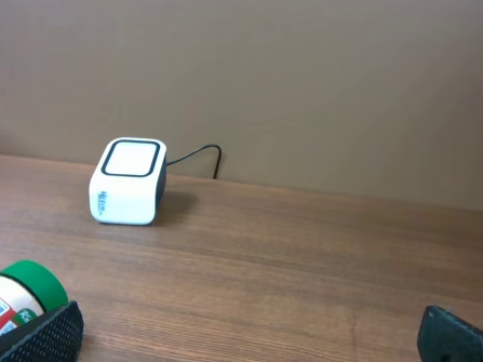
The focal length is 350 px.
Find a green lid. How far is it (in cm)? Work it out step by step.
Position in the image: (27, 271)
Edge pixels: (30, 291), (45, 269)
Size in the image = √((45 - 30)² + (291 - 269)²) = 27 px
Real size ≈ 2.1 cm
Depth = focal length · real size / size in the image = 350 · 2.1 / 27 = 27.2 cm
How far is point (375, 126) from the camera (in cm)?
57.0
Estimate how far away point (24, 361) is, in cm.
7.2
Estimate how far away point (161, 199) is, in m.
0.56
